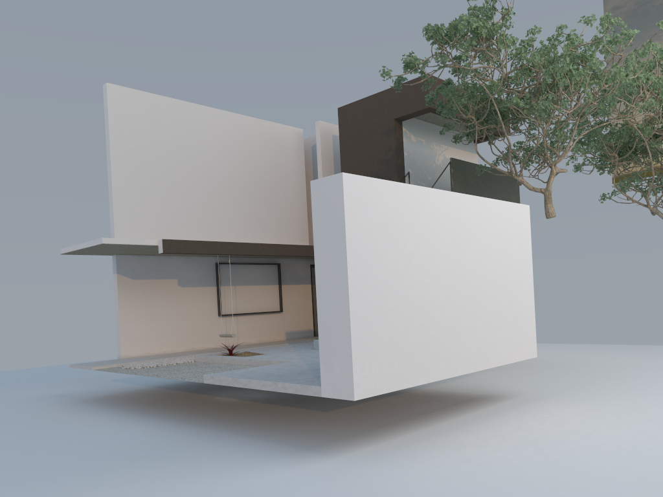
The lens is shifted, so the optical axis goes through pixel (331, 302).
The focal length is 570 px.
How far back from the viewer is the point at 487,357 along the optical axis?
781 centimetres

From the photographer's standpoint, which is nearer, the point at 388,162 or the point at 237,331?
the point at 388,162

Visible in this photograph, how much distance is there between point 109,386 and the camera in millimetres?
12938

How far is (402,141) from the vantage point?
524 inches

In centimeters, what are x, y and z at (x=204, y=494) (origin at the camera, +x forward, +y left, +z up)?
(516, 114, -173)

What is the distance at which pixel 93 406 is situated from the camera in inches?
408

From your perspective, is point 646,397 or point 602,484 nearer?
point 602,484

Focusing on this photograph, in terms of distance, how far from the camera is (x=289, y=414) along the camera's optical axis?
8.63m

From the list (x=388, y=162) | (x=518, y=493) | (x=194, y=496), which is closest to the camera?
(x=518, y=493)

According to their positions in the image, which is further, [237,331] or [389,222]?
[237,331]

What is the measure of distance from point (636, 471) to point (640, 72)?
26.9 ft

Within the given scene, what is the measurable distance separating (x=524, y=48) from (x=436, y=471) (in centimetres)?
749

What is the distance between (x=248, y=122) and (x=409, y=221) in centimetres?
924

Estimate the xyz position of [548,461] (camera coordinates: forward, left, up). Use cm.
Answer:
(561, -213, -156)

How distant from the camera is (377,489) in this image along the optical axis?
16.5 ft

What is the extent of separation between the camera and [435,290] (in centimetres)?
699

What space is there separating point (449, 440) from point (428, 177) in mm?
8797

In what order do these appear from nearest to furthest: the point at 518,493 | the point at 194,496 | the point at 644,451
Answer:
1. the point at 518,493
2. the point at 194,496
3. the point at 644,451

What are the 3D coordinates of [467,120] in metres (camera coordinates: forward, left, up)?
(11.40, -2.71, 3.63)

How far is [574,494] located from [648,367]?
808 centimetres

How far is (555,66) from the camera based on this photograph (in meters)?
9.09

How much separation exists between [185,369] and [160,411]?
805 mm

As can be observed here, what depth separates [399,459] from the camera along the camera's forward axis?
5951 millimetres
